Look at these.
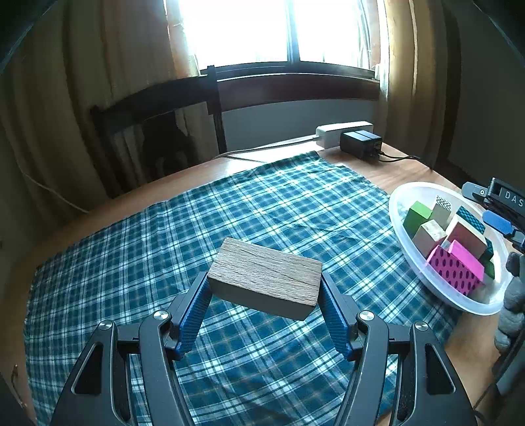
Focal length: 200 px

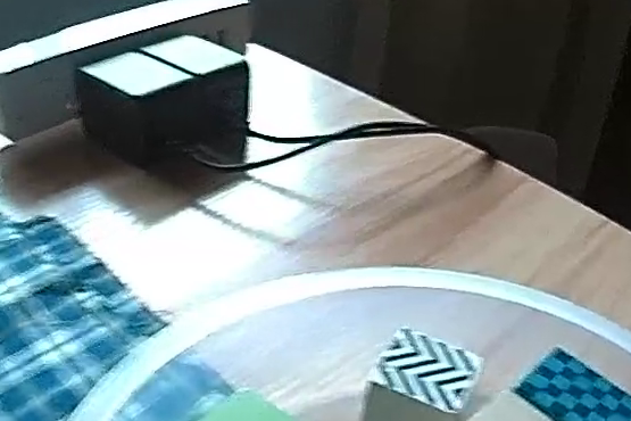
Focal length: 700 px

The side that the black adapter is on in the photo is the left.
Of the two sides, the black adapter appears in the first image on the right.
